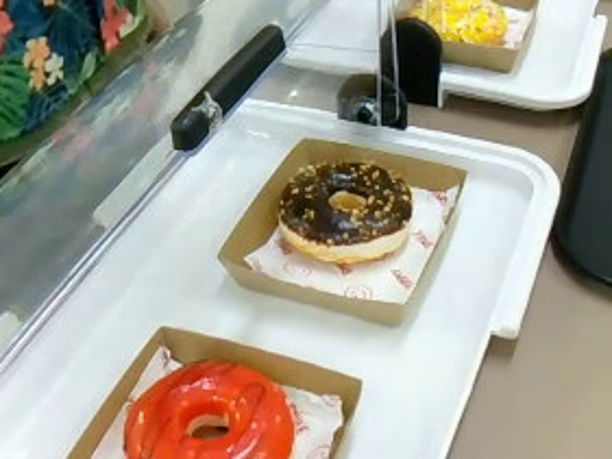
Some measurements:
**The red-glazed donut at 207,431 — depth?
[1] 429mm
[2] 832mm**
[1] 429mm

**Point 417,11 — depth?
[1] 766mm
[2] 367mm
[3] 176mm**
[1] 766mm

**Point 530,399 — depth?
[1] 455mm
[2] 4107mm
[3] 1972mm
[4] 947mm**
[1] 455mm

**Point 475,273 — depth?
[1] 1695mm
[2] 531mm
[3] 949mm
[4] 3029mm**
[2] 531mm

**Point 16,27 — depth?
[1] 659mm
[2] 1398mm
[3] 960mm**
[1] 659mm

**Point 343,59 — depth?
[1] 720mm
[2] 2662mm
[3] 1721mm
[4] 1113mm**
[1] 720mm

